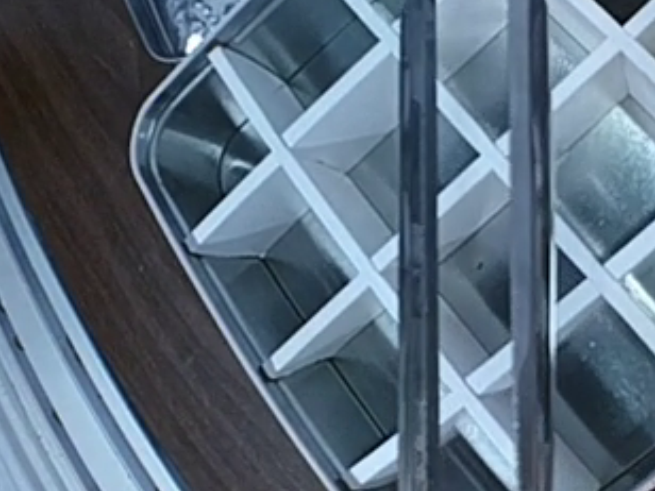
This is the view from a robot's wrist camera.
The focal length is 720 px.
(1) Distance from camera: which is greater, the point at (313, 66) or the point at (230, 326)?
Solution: The point at (313, 66).
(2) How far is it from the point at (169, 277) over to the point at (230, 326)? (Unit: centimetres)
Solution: 8.9 centimeters.
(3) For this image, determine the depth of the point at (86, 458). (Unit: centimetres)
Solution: 30.3 centimeters.
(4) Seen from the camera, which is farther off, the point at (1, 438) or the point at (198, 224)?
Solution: The point at (1, 438).
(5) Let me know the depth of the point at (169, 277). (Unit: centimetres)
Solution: 29.0 centimeters.
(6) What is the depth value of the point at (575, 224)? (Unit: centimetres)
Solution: 21.0 centimeters.
